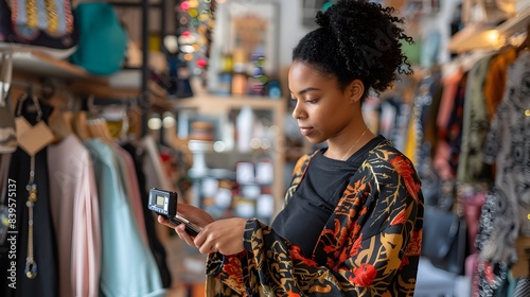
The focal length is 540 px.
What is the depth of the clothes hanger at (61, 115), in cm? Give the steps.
Edges: (59, 89), (59, 141)
Actual span ≈ 13.8 cm
Apparent span = 141 - 89 = 52 px
Distance = focal length · actual span / apparent span = 540 · 13.8 / 52 = 143.3 cm
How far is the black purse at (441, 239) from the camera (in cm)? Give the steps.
Edges: (444, 210), (444, 270)
Actual span ≈ 26.8 cm
Apparent span = 270 - 210 = 60 px
Distance = focal length · actual span / apparent span = 540 · 26.8 / 60 = 241.2 cm
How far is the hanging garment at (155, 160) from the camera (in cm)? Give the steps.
Edges: (147, 134), (170, 190)
Actual span ≈ 20.9 cm
Apparent span = √((170 - 147)² + (190 - 134)²) = 61 px
Distance = focal length · actual span / apparent span = 540 · 20.9 / 61 = 185.0 cm
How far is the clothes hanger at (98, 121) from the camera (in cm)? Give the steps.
Edges: (89, 95), (108, 142)
Actual span ≈ 15.1 cm
Apparent span = √((108 - 89)² + (142 - 95)²) = 51 px
Distance = focal length · actual span / apparent span = 540 · 15.1 / 51 = 159.9 cm
